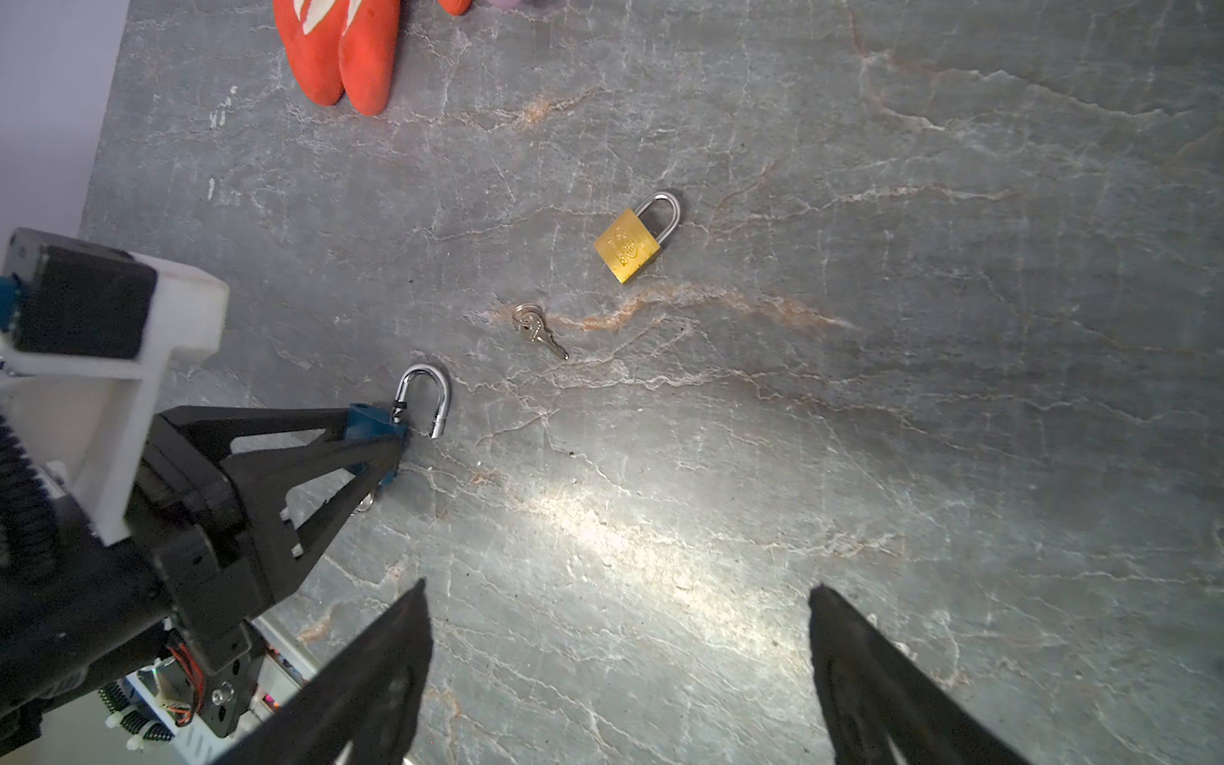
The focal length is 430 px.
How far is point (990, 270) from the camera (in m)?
0.16
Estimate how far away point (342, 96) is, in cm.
27.5
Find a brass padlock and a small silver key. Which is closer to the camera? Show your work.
Brass padlock: pixel (626, 245), depth ≈ 20.0 cm
Small silver key: pixel (529, 317), depth ≈ 22.6 cm
Compare the depths: 20.0 < 22.6
Closer to the camera: brass padlock
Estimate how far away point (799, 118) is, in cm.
18.6
